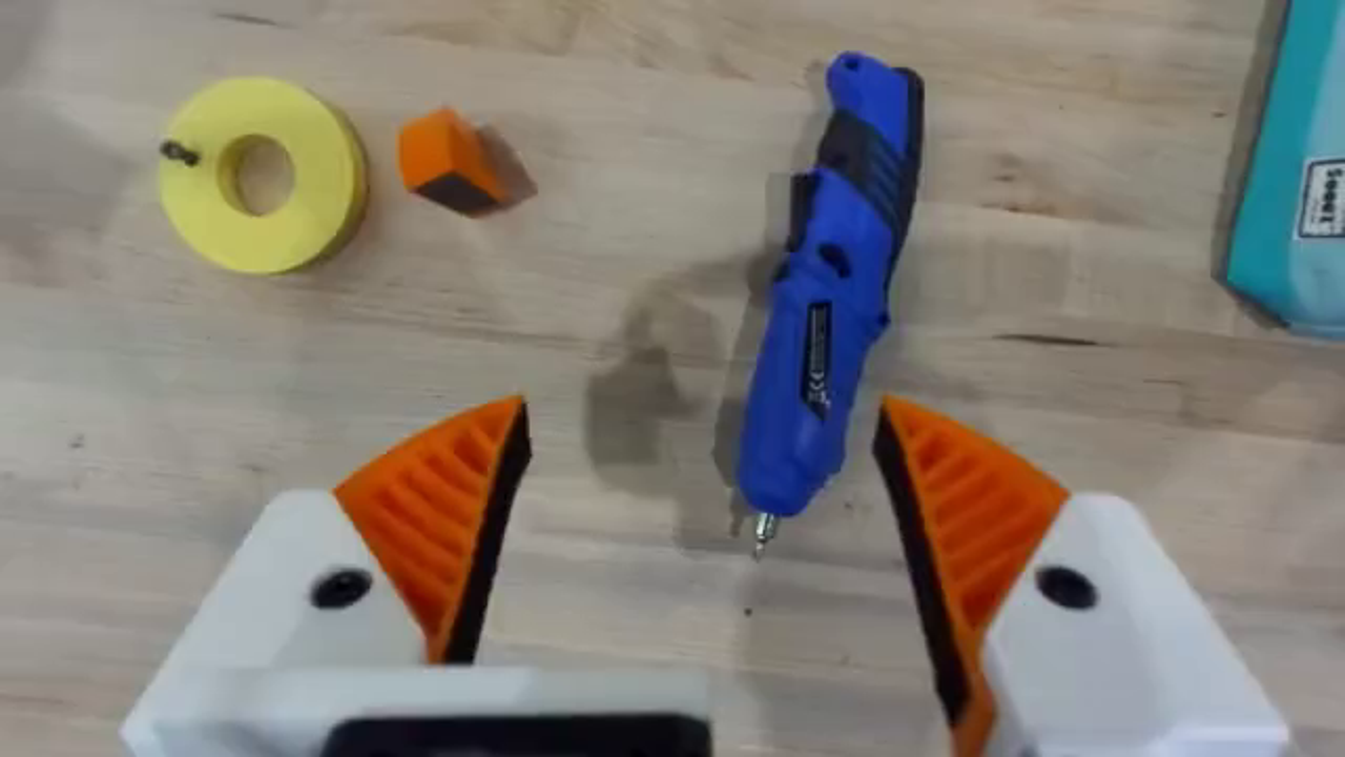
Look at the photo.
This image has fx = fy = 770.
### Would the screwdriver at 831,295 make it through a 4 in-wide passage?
yes

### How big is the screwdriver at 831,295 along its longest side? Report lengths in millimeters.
200 mm

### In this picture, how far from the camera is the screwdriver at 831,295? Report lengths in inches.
12.9 in

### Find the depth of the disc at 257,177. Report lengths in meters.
0.361 m

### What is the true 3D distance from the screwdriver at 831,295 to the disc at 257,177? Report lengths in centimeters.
27.2 cm

